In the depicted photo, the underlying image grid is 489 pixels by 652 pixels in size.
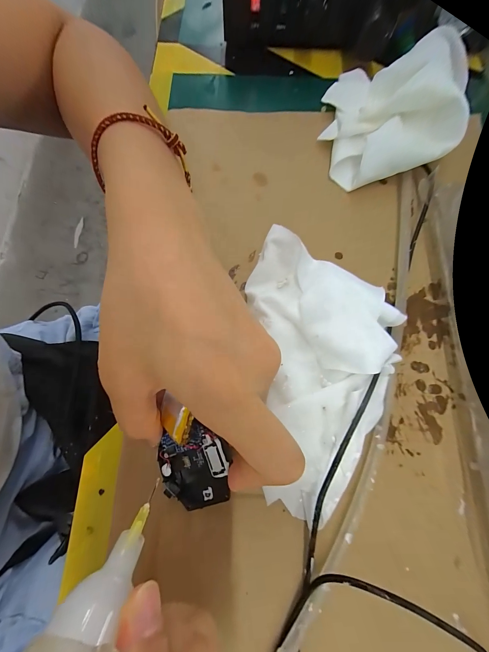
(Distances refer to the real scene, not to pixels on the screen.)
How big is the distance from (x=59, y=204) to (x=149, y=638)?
1477 mm

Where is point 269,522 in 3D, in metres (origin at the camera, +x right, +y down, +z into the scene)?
(0.014, 0.109, 0.135)

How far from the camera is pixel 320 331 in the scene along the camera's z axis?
135 mm

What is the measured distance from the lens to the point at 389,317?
0.462ft

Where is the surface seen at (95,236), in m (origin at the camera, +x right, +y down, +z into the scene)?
(-0.626, -0.378, 1.033)

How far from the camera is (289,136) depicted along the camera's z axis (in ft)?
0.641

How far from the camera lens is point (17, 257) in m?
1.025

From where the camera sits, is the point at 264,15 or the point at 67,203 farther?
the point at 67,203

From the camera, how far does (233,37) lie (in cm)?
22.4

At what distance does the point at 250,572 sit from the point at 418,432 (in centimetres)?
12.2

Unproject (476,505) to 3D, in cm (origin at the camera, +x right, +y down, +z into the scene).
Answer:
(12.9, 10.0, 13.7)

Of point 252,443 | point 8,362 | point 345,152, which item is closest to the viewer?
point 252,443

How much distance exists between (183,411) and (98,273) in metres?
1.078

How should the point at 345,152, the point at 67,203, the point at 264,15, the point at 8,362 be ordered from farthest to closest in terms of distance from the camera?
1. the point at 67,203
2. the point at 8,362
3. the point at 264,15
4. the point at 345,152

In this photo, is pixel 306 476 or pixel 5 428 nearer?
pixel 306 476

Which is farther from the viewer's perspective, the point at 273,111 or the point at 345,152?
the point at 273,111

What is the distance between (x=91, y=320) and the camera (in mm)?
363

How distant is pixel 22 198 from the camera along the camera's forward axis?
3.589ft

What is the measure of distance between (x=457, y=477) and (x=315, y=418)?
93 mm

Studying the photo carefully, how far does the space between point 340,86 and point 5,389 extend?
41.5 centimetres

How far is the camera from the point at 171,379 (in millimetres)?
89

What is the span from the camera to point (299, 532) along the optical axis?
13.4 cm

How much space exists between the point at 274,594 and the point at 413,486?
0.312 ft
